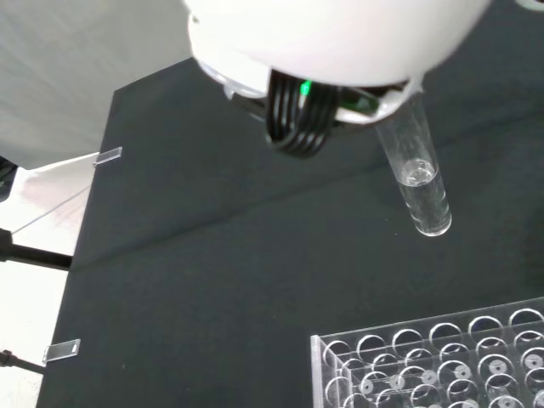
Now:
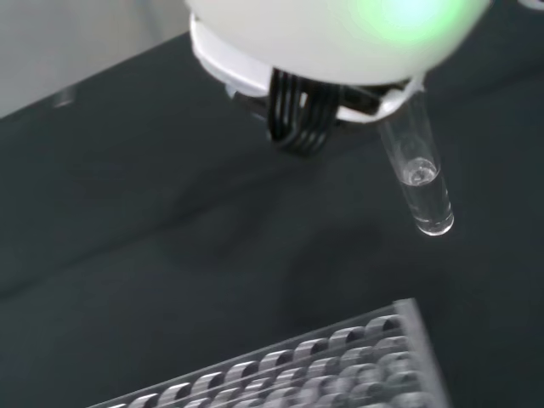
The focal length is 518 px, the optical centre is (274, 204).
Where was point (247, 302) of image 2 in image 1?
[475, 253]
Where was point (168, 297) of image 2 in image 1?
[380, 240]
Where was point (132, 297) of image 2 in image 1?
[339, 238]
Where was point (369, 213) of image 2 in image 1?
out of view
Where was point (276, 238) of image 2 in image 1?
[507, 189]
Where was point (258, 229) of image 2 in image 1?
[483, 179]
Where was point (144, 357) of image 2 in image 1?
[357, 297]
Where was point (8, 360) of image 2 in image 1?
[215, 285]
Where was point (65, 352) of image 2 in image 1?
[272, 283]
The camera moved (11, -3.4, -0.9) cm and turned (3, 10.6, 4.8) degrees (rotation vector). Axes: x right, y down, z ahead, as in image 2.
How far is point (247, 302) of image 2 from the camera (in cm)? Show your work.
In image 1: (475, 253)
Lens distortion: small
With the camera's turn undone = (475, 253) rotated by (-3, -10.6, -4.8) degrees = (376, 265)
Shift in x = 376 − 247 = 129 px
Pixels from centre = 376 − 274 = 102 px
Depth = (focal length × move right − pixels from centre × move ahead) / shift = (518 × 11 − 102 × (-0.9)) / 129 = (5698 − (-91.8)) / 129 = 5789.8 / 129 = 44.9 cm
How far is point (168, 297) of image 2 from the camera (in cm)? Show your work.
In image 1: (380, 240)
Lens distortion: small
With the camera's turn undone = (380, 240) rotated by (-3, -10.6, -4.8) degrees = (287, 261)
Shift in x = 287 − 168 = 119 px
Pixels from centre = 287 − 274 = 13 px
Depth = (focal length × move right − pixels from centre × move ahead) / shift = (518 × 11 − 13 × (-0.9)) / 119 = (5698 − (-11.7)) / 119 = 5709.7 / 119 = 48.0 cm
